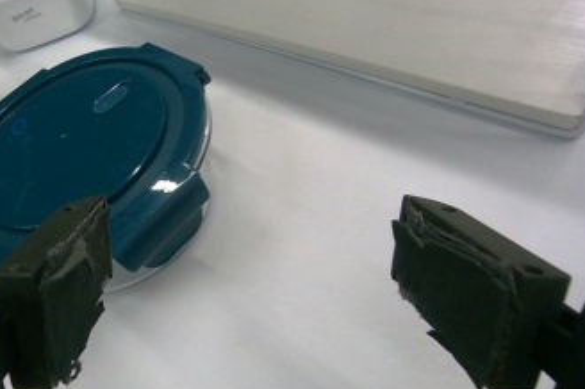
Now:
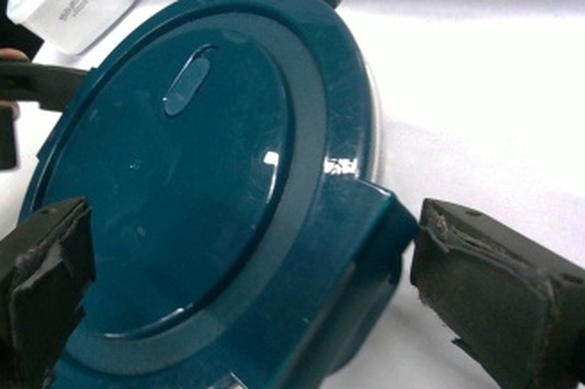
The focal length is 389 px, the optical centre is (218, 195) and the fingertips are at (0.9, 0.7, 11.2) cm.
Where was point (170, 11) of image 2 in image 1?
[112, 52]
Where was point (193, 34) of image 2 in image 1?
[123, 71]
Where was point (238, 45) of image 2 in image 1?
[147, 86]
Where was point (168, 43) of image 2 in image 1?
[106, 70]
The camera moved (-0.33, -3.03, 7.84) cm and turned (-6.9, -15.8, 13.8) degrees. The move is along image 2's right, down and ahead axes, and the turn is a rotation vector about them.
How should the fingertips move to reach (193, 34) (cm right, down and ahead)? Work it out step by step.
In image 1: (123, 71)
Lens distortion: small
With the camera's turn undone = (123, 71) rotated by (6.9, 15.8, -13.8) degrees = (197, 37)
Shift in x = 197 - 193 = 4 px, too small to triangulate
Estimated depth ≈ 13.0 cm
Right of the camera = (x - centre x) * depth / focal length = (193 - 218) * 13.0 / 389 = -0.8 cm
Down from the camera = (y - centre y) * depth / focal length = (34 - 195) * 13.0 / 389 = -5.4 cm
From the fingertips = (right, down, depth) - fingertips = (-0.8, -5.4, 13.0) - (0.9, 0.7, 11.2) = (-1.7, -6.1, 1.8) cm
Between the fingers? no
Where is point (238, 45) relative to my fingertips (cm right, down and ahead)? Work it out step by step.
In image 1: (147, 86)
Lens distortion: small, but the parallax is too slight for a reliable depth
Estimated depth ≈ 12.2 cm
Right of the camera = (x - centre x) * depth / focal length = (238 - 218) * 12.2 / 389 = 0.6 cm
Down from the camera = (y - centre y) * depth / focal length = (45 - 195) * 12.2 / 389 = -4.7 cm
From the fingertips = (right, down, depth) - fingertips = (0.6, -4.7, 12.2) - (0.9, 0.7, 11.2) = (-0.3, -5.4, 1.0) cm
Between the fingers? no
